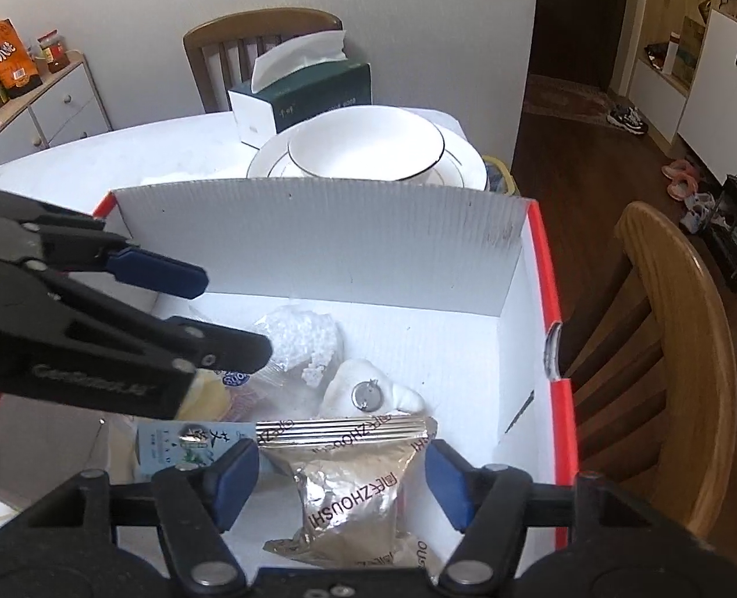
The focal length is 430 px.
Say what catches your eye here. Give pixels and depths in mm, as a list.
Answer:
- blue-green packet (179,445): 175 mm
- metal disc (371,396): 232 mm
- foil packet (353,491): 174 mm

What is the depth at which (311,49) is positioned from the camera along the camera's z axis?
1.352 feet

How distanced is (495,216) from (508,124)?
1.037m

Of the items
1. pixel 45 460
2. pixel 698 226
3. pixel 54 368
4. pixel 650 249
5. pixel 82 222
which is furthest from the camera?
pixel 698 226

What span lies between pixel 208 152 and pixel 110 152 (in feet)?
0.594

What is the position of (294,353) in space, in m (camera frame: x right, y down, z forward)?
(-0.043, 0.032, 0.250)

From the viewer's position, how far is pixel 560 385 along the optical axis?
0.149 m

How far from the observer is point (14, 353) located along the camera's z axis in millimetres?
80

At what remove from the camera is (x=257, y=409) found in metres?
0.229

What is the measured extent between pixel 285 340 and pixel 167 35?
1059 millimetres

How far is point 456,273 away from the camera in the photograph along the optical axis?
26.7 cm

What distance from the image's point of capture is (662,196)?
1.538 meters

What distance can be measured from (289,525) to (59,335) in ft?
0.567

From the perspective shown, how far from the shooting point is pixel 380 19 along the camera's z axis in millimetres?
911

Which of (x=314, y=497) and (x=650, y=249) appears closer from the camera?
(x=314, y=497)

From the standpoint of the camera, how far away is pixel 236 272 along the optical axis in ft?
0.937

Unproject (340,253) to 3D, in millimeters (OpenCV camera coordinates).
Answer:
(-17, -28, 268)

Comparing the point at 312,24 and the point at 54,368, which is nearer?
the point at 54,368
